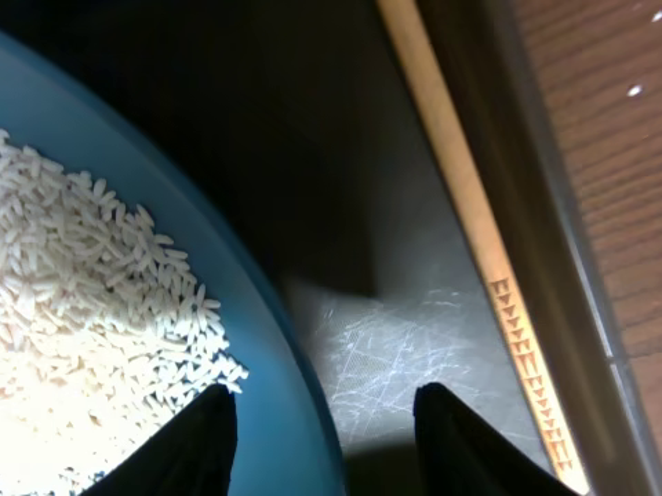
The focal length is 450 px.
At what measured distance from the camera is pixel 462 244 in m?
0.12

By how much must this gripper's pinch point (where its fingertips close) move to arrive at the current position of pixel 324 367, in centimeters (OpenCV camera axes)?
(0.1, 0.0, 3.1)

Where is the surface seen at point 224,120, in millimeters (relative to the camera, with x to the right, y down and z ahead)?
(-26, -31, 109)

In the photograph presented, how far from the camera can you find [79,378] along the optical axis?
0.396 ft

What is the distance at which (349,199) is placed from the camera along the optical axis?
0.372ft

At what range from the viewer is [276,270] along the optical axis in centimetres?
11.8

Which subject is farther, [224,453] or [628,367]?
[628,367]

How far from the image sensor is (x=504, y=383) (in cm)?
12.7

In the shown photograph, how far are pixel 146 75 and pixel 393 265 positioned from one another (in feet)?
0.25

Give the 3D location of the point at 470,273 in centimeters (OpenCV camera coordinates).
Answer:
(3.7, 0.7, 11.8)

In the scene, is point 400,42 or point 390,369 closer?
point 400,42

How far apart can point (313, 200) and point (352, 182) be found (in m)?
0.01

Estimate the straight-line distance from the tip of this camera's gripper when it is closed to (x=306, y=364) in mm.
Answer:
14

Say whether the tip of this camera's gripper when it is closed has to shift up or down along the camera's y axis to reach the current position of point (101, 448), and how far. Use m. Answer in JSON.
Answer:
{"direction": "down", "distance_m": 0.025}

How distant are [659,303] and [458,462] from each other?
0.292ft

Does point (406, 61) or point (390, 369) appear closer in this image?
point (406, 61)

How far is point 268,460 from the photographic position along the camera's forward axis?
124 millimetres

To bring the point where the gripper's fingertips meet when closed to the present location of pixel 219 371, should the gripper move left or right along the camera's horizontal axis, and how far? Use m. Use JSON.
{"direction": "left", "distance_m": 0.026}

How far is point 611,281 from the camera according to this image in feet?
0.39

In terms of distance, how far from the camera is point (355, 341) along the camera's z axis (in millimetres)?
124

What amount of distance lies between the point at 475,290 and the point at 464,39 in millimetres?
62

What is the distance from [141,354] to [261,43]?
85 millimetres

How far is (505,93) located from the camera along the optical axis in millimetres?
108

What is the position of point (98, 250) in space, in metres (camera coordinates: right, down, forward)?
(-0.058, 0.001, 0.110)

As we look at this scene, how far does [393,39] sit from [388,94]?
0.01 meters
